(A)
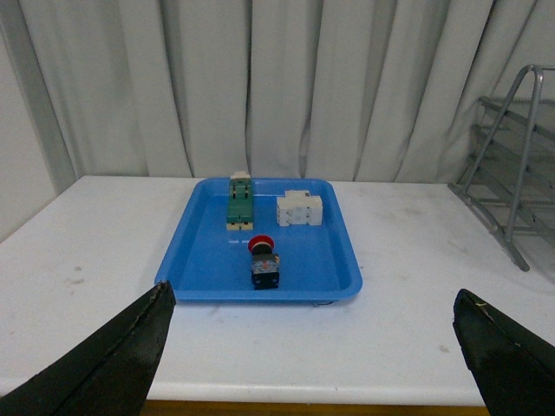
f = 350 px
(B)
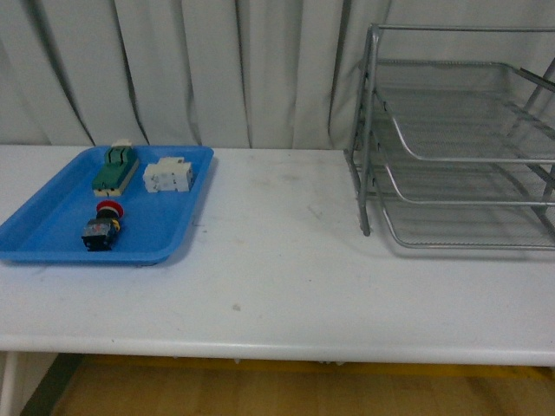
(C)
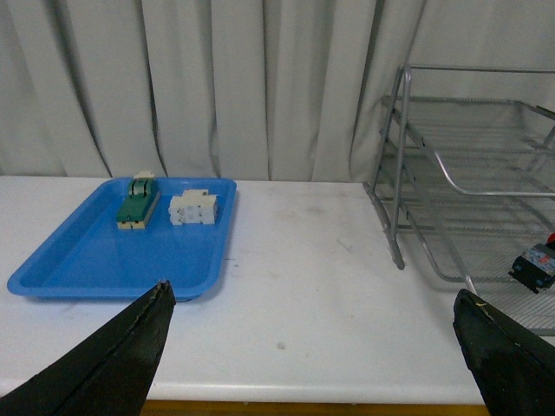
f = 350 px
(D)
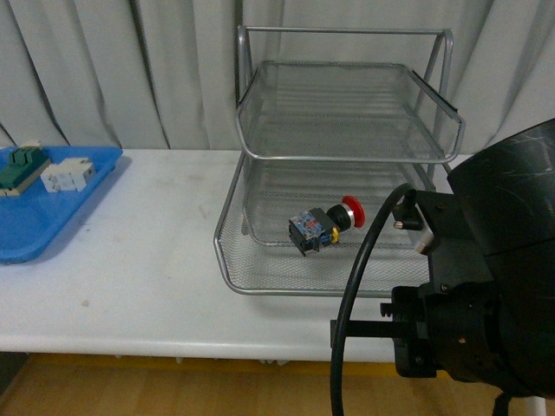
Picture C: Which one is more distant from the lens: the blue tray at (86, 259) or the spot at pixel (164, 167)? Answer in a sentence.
The spot at pixel (164, 167) is further away.
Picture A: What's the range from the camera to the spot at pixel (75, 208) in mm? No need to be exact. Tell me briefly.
Roughly 663 millimetres.
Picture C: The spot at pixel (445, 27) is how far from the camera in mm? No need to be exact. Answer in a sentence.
It's 586 millimetres away.
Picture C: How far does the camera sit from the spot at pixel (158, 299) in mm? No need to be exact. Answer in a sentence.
The depth is 90 millimetres.
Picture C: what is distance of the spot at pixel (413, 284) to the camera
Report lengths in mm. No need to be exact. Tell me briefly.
Close to 490 millimetres.
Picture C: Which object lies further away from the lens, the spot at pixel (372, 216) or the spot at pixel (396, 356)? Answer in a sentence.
The spot at pixel (372, 216), it's more distant.
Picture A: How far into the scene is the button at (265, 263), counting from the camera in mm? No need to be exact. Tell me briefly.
Roughly 466 millimetres from the viewpoint.
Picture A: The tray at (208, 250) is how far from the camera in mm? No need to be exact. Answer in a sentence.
I'd estimate 547 millimetres.
